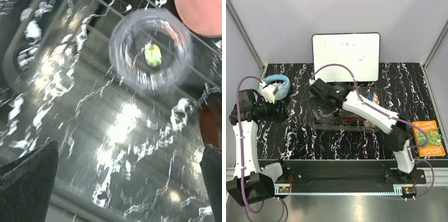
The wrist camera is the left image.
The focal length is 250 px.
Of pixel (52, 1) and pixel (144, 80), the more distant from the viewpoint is pixel (52, 1).
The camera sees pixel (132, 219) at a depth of 387 millimetres.
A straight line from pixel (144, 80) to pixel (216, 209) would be 121 millimetres long.
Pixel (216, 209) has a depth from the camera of 117 millimetres.
